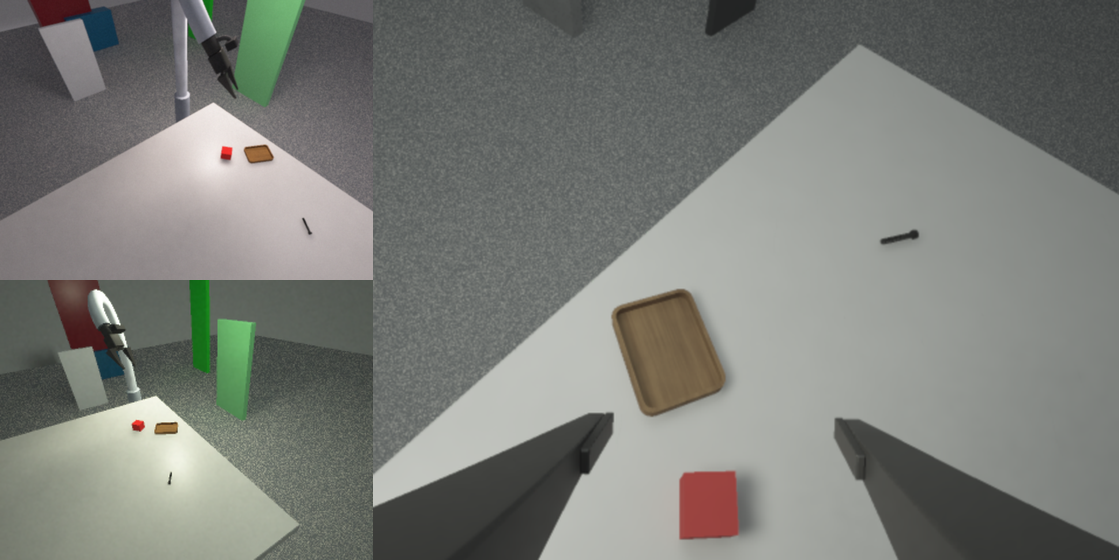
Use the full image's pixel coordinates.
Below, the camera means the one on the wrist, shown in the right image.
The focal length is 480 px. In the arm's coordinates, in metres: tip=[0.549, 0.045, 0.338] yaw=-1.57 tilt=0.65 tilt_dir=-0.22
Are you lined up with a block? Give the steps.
Block: at (708, 504)
Going straight down, the gripper lands at: (660, 516)
Offset right in the picture ≈ 0.034 m
Offset up in the picture ≈ 0.006 m
Picture right, in the arm's axes = (cos(yaw), sin(yaw)) = (cos(-1.57), sin(-1.57)) = (0.001, -1.000)
Picture up, in the arm's axes = (-sin(yaw), cos(yaw)) = (1.000, 0.001)
Move = offset right * picture right + offset up * picture up = 0.034 * (0.001, -1.000) + 0.006 * (1.000, 0.001) = (0.006, -0.034) m
New position = tip + move = (0.549, 0.045) + (0.006, -0.034) = (0.555, 0.011) m
Length of the move = sqrt(0.006^2 + (-0.034)^2) = 0.035 m
Lined up (within 0.02 m)? 0.035 >= 0.02, so no
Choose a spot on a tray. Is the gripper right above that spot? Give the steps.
Tray: at (667, 352)
Going straight down, the gripper lands at: (660, 516)
Offset right in the picture ≈ -0.008 m
Offset up in the picture ≈ 0.142 m
Picture right, in the arm's axes = (cos(yaw), sin(yaw)) = (cos(-1.57), sin(-1.57)) = (0.001, -1.000)
Picture up, in the arm's axes = (-sin(yaw), cos(yaw)) = (1.000, 0.001)
Move = offset right * picture right + offset up * picture up = -0.008 * (0.001, -1.000) + 0.142 * (1.000, 0.001) = (0.142, 0.008) m
New position = tip + move = (0.549, 0.045) + (0.142, 0.008) = (0.691, 0.053) m
Length of the move = sqrt(0.142^2 + 0.008^2) = 0.142 m
Lined up (within 0.02 m)? 0.142 >= 0.02, so no
